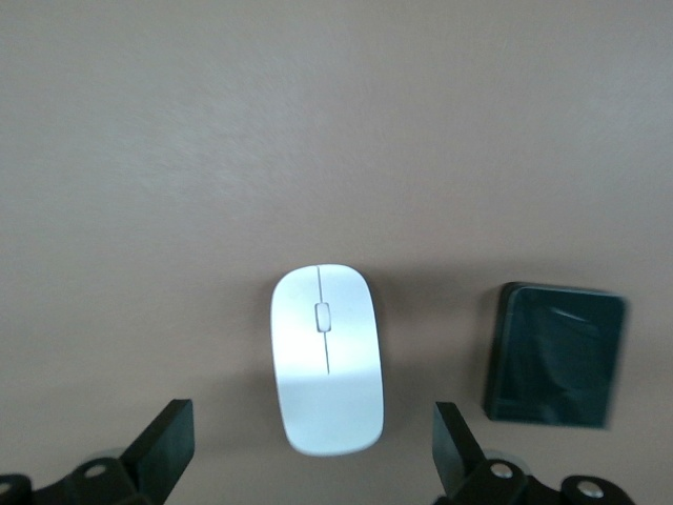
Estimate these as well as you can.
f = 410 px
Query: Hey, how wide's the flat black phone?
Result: 0.066 m
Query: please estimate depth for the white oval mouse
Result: 0.207 m
